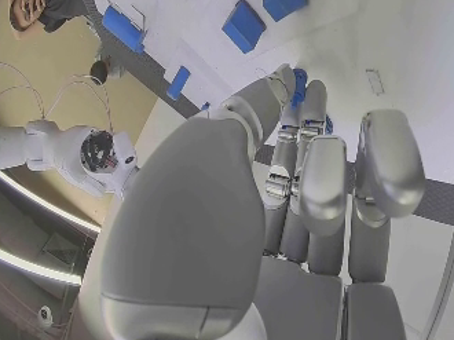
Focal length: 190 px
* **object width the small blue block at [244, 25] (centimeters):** 2.2
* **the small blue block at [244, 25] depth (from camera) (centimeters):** 10.5
